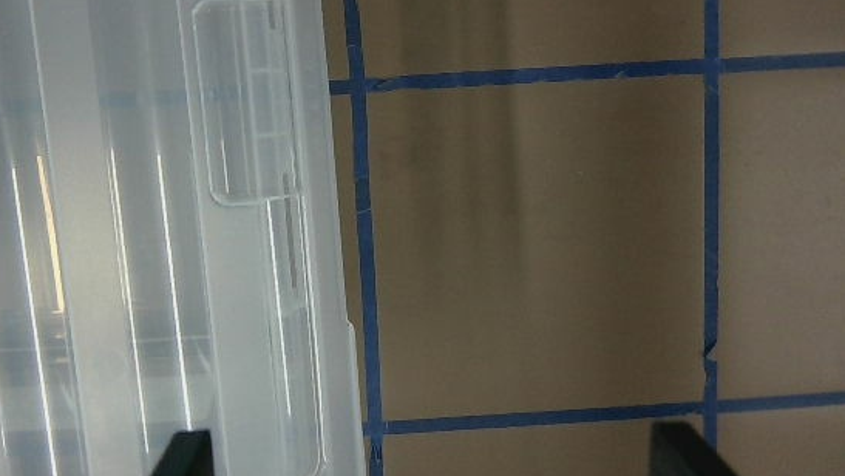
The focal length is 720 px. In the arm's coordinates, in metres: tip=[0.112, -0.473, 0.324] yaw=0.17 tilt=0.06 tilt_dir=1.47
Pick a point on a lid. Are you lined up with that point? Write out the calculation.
Lid: pixel (145, 187)
Spot straight below the gripper: (385, 243)
Offset right in the picture ~ -0.136 m
Offset up in the picture ~ 0.047 m
Picture right, in the arm's axes = (cos(yaw), sin(yaw)) = (cos(0.17), sin(0.17)) = (0.986, 0.169)
Picture up, in the arm's axes = (-sin(yaw), cos(yaw)) = (-0.169, 0.986)
Move = offset right * picture right + offset up * picture up = -0.136 * (0.986, 0.169) + 0.047 * (-0.169, 0.986) = (-0.142, 0.023) m
Target = tip + move = (0.112, -0.473) + (-0.142, 0.023) = (-0.030, -0.450) m
Distance to move = sqrt((-0.142)**2 + 0.023**2) = 0.144 m
Lined up (within 0.02 m)? 0.144 >= 0.02, so no
